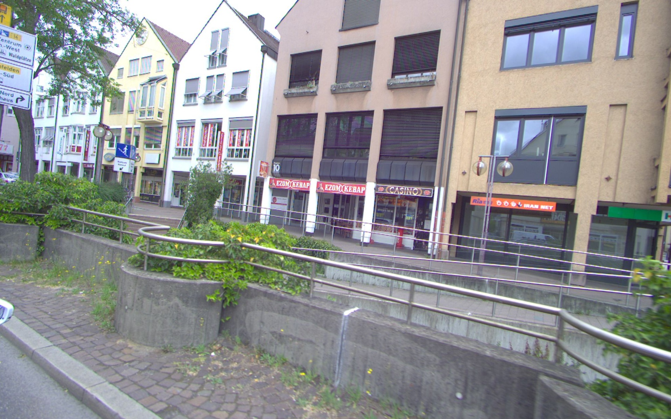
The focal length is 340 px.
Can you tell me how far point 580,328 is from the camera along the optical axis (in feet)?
26.2

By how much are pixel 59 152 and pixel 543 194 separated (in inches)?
1860

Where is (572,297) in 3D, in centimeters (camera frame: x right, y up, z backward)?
(655, -211, -961)

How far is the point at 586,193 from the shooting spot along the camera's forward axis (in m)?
12.2

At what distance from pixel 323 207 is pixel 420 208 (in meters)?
8.05

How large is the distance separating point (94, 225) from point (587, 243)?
1437 centimetres

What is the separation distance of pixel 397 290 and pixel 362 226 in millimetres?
5132

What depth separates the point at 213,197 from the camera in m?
19.8

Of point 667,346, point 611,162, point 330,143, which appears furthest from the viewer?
point 330,143

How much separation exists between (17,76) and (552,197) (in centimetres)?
1861

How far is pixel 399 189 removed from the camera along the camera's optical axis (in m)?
15.8

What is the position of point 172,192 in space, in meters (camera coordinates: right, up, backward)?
(-13.86, 2.16, -28.96)

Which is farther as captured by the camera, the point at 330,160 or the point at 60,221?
the point at 330,160

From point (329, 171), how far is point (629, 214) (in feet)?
40.1

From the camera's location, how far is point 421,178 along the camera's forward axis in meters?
15.3

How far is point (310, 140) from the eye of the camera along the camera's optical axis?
20.8 metres

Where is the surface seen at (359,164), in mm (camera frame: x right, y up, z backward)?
(1115, 2581, -16963)

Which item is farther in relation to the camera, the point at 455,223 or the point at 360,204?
the point at 360,204

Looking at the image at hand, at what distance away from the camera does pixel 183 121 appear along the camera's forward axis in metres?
28.2

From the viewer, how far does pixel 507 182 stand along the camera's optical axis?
1369 centimetres

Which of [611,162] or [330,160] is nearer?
[611,162]

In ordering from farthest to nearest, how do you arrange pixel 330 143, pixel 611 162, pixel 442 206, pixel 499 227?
pixel 330 143
pixel 499 227
pixel 442 206
pixel 611 162

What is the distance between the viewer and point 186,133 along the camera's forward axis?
2826 cm
